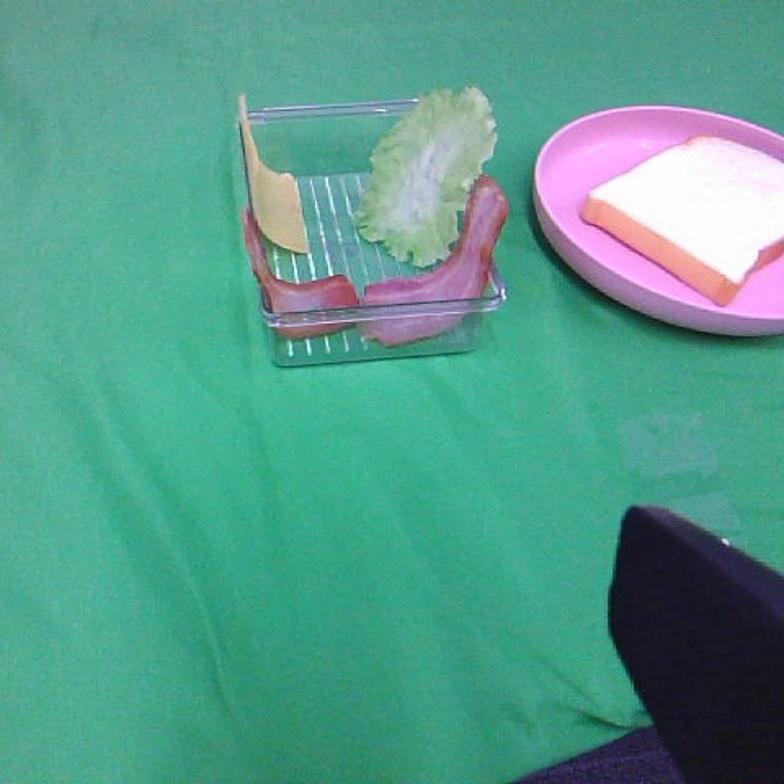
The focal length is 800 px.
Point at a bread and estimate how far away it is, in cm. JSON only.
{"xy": [709, 208], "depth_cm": 51.9}
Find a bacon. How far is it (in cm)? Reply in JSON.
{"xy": [459, 278], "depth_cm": 48.2}
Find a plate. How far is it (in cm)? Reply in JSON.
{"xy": [600, 146], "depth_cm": 58.3}
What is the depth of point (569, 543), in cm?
39.7
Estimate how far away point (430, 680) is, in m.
0.35
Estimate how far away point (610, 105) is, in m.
0.64
